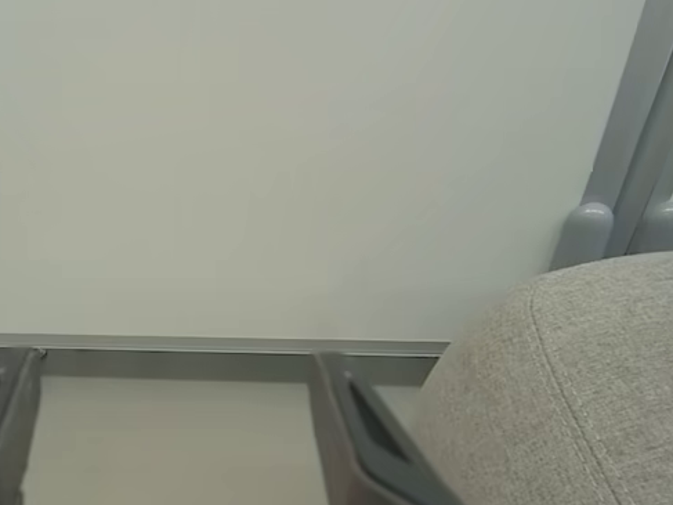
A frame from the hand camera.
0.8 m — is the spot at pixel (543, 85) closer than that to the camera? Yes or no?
yes
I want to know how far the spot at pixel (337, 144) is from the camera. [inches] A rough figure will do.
around 24 in
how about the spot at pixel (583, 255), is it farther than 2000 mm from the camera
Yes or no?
no
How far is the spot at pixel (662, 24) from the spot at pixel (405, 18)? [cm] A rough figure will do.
around 19 cm
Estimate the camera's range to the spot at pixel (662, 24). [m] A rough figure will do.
around 0.59 m
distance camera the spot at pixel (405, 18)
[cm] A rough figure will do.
around 56 cm
